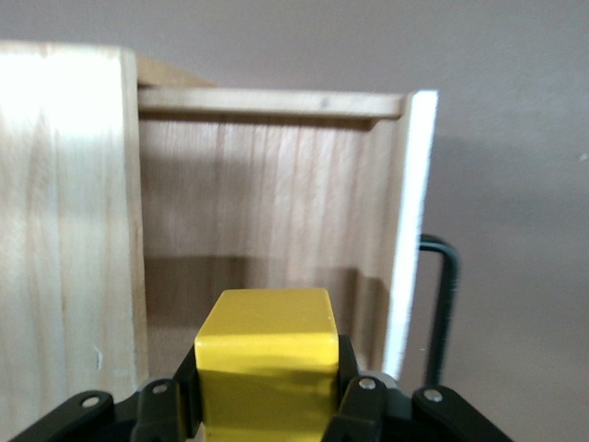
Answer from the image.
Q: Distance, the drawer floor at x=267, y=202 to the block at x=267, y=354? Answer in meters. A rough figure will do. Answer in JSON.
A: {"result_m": 0.10}
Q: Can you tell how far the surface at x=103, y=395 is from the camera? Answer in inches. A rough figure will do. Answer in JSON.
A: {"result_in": 4}
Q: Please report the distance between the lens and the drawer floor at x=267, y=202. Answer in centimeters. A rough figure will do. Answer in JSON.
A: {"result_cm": 21}
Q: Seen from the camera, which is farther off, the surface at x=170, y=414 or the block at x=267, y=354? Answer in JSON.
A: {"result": "block at x=267, y=354"}
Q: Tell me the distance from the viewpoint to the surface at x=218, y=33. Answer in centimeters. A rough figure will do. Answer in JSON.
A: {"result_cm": 32}
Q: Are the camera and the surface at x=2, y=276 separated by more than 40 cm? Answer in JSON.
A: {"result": false}
